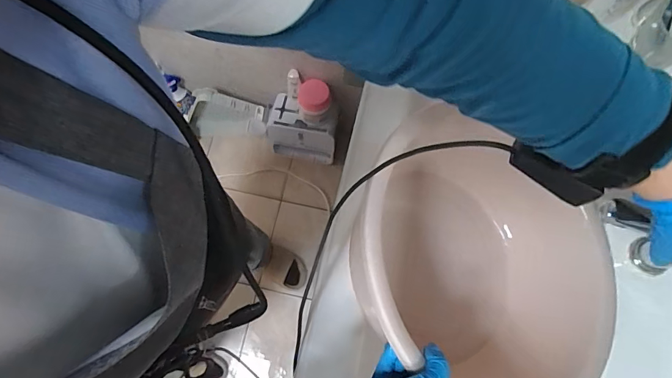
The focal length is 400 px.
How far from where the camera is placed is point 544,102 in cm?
22.8

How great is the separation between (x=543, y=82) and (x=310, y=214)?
1200mm

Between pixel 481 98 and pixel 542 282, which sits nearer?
pixel 481 98

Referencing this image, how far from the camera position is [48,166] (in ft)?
0.595

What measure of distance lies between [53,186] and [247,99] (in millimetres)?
1223

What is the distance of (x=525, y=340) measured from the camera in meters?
0.594

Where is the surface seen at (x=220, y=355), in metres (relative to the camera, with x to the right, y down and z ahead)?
(-0.363, 0.524, 1.245)

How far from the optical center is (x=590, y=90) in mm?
223

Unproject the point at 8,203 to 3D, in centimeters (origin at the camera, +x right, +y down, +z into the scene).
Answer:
(-14.8, 0.7, 17.9)

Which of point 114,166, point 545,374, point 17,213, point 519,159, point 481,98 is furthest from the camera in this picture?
point 545,374

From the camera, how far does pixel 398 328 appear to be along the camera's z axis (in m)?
0.389

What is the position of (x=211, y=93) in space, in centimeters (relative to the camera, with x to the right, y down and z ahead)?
(-39.9, -30.6, 129.3)

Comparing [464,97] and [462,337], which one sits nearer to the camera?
[464,97]

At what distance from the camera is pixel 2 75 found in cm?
15.0

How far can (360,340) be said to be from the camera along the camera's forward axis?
523 mm

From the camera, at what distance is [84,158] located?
193 mm

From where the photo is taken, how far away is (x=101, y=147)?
19.8 cm

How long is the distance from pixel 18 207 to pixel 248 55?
993 mm

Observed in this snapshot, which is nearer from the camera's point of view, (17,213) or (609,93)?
(17,213)

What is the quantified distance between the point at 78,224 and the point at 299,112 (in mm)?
1070

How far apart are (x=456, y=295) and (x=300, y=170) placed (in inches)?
36.18

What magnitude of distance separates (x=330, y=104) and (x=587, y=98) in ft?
3.336

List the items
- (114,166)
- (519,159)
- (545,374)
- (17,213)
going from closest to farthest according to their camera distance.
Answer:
(17,213) < (114,166) < (519,159) < (545,374)
